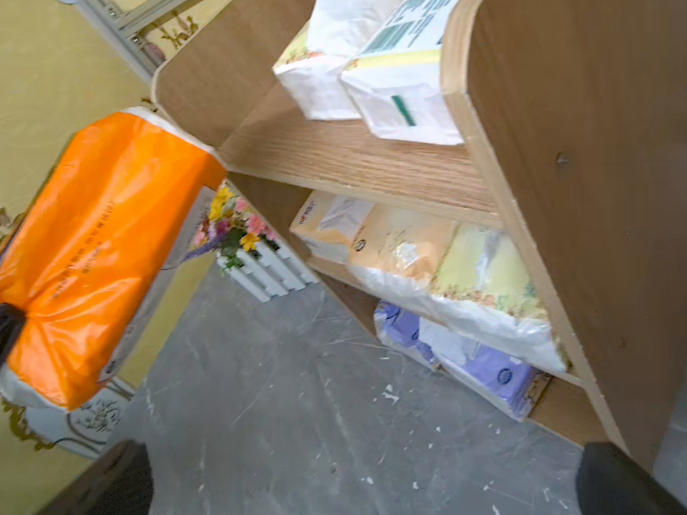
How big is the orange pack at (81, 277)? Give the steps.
Physical size ≈ 17.1 cm
Edges: (10, 400), (171, 125)
Apparent size = sqrt((171 - 10)^2 + (400 - 125)^2) = 319 px
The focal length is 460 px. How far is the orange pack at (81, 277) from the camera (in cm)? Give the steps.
Depth = focal length * physical size / apparent size = 460 * 17.1 / 319 = 24.7 cm
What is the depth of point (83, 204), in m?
0.26
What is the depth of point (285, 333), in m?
0.69
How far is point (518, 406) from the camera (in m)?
0.41
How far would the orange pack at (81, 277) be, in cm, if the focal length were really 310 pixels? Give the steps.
Depth = focal length * physical size / apparent size = 310 * 17.1 / 319 = 16.6 cm
